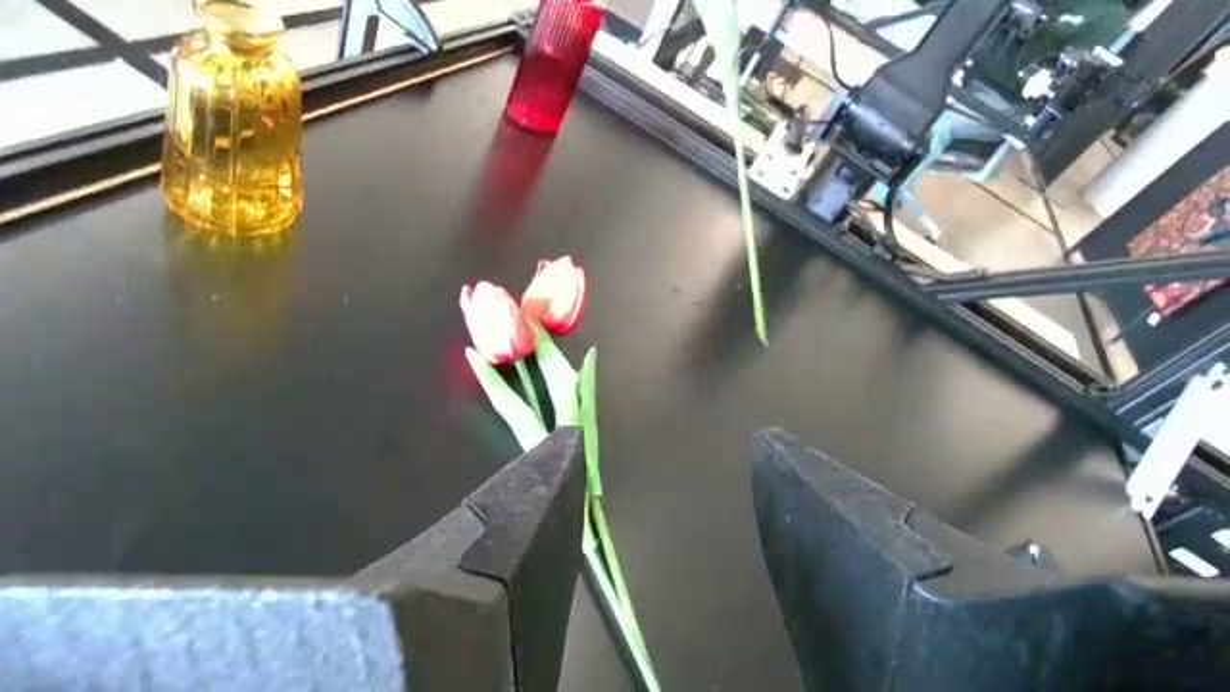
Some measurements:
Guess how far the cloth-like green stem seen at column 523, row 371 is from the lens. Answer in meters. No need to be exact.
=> 0.34 m
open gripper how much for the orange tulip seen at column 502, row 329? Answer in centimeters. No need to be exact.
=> 3 cm
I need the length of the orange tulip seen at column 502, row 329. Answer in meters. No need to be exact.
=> 0.05 m
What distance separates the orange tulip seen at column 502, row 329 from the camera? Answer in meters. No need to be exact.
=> 0.33 m
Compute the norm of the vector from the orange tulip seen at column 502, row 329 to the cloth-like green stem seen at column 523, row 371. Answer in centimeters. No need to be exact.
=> 3 cm
